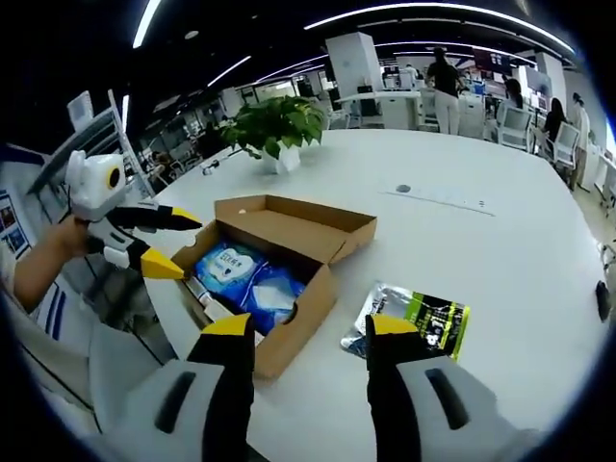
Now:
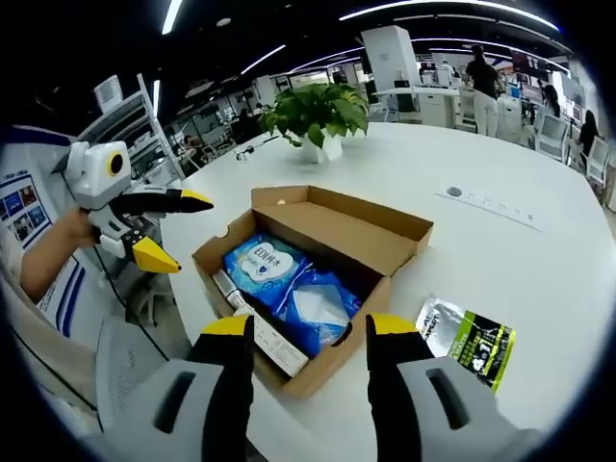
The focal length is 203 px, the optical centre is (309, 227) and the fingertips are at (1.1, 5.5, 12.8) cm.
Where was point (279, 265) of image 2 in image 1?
[241, 266]
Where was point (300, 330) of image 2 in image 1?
[259, 316]
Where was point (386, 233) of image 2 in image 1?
[330, 230]
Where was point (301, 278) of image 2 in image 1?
[259, 275]
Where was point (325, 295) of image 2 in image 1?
[279, 287]
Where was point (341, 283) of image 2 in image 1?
[291, 275]
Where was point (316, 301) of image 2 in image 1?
[272, 292]
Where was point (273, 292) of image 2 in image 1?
[237, 289]
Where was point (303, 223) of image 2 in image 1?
[260, 228]
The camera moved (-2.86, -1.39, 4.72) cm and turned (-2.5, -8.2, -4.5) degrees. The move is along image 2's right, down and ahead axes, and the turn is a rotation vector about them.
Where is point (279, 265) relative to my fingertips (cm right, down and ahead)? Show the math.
In image 1: (241, 266)
Lens distortion: too large to triangulate
Depth ≈ 31.6 cm
Right of the camera = (x - centre x) * depth / focal length = (279 - 309) * 31.6 / 203 = -4.7 cm
Down from the camera = (y - centre y) * depth / focal length = (265 - 227) * 31.6 / 203 = 5.9 cm
Offset = (right, down, depth) - fingertips = (-4.7, 5.9, 31.6) - (1.1, 5.5, 12.8) = (-5.8, 0.4, 18.8) cm
Between the fingers? no
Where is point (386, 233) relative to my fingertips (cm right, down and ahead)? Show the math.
In image 1: (330, 230)
Lens distortion: too large to triangulate
Depth ≈ 32.6 cm
Right of the camera ≈ 13.0 cm
Down from the camera ≈ 1.0 cm
Offset = (right, down, depth) - fingertips = (13.0, 1.0, 32.6) - (1.1, 5.5, 12.8) = (11.9, -4.5, 19.8) cm
Between the fingers? no
